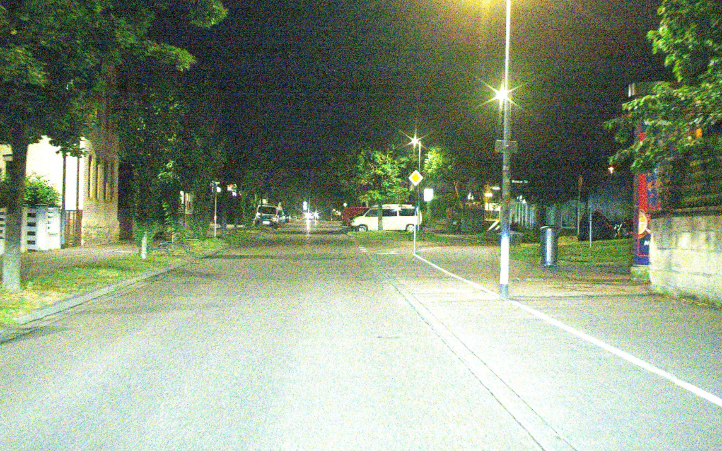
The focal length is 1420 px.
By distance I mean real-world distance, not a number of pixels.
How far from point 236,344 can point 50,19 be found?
713 cm

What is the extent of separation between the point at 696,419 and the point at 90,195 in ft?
148

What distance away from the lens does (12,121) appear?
22.3 meters

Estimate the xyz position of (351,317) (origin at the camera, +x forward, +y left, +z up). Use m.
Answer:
(21.07, 0.13, -1.35)

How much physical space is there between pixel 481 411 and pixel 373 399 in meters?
1.14

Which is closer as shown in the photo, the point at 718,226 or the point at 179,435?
the point at 179,435

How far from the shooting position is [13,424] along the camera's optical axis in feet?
33.5

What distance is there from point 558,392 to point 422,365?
2852 mm

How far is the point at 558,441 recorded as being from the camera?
9.53m

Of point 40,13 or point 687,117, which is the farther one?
point 687,117

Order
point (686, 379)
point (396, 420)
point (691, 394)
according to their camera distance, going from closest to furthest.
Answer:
point (396, 420), point (691, 394), point (686, 379)

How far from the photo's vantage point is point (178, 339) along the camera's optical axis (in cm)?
1718

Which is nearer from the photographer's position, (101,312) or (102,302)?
(101,312)

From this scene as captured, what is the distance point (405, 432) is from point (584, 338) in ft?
23.3

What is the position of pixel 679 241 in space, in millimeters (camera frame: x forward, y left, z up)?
(24396, -5452, -272)

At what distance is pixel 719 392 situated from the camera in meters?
11.7

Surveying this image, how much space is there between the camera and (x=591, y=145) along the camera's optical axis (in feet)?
243

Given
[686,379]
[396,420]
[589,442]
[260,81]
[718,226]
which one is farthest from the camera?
[260,81]

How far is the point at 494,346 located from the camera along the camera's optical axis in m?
15.9

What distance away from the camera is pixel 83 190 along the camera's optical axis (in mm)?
53465

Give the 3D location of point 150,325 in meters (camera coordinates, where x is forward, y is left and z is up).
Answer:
(19.34, 2.88, -1.36)

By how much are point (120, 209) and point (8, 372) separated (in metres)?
46.5

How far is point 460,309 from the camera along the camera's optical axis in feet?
71.4
